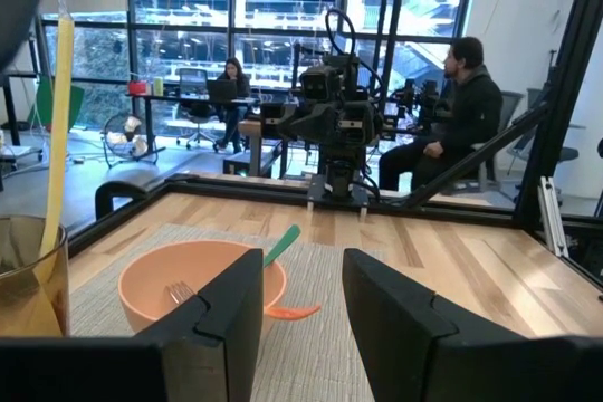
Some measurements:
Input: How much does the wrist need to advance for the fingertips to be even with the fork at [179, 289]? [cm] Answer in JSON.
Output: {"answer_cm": 22.2}
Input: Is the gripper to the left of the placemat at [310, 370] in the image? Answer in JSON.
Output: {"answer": true}
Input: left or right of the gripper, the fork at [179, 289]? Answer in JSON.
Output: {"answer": "left"}
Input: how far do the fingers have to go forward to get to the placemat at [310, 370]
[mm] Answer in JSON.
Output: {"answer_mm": 158}
